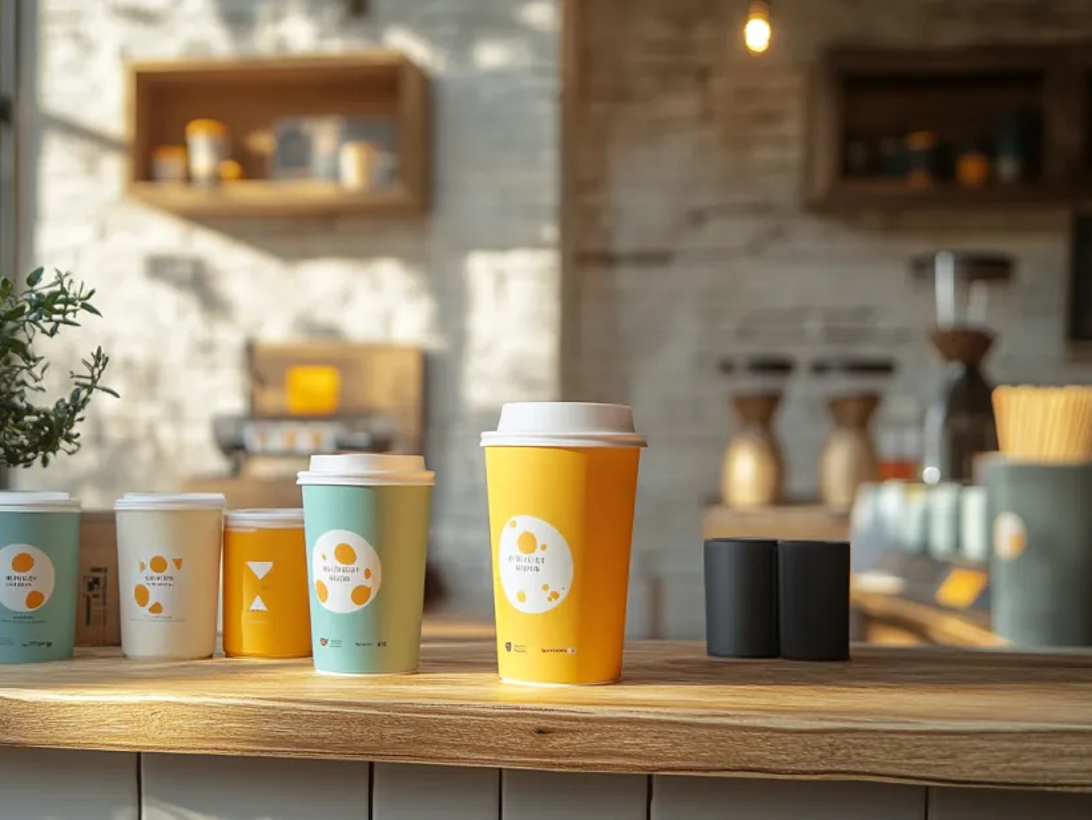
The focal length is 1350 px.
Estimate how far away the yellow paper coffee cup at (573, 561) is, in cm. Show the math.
Endpoints: (562, 401), (562, 685)
True size ≈ 21.0 cm
Size in pixels = 685 − 401 = 284 px
Distance from the camera = focal length × true size ÷ size in pixels = 1350 × 21.0 ÷ 284 = 99.8 cm
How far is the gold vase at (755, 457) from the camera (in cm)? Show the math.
Endpoints: (752, 391), (752, 507)
True size ≈ 36.0 cm
Size in pixels = 507 − 391 = 116 px
Distance from the camera = focal length × true size ÷ size in pixels = 1350 × 36.0 ÷ 116 = 419.0 cm
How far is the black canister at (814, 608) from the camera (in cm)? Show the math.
Endpoints: (814, 540), (814, 661)
True size ≈ 10.3 cm
Size in pixels = 661 − 540 = 121 px
Distance from the camera = focal length × true size ÷ size in pixels = 1350 × 10.3 ÷ 121 = 114.9 cm
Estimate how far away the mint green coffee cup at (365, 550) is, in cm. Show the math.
Endpoints: (365, 453), (365, 674)
True size ≈ 17.0 cm
Size in pixels = 674 − 453 = 221 px
Distance from the camera = focal length × true size ÷ size in pixels = 1350 × 17.0 ÷ 221 = 103.8 cm
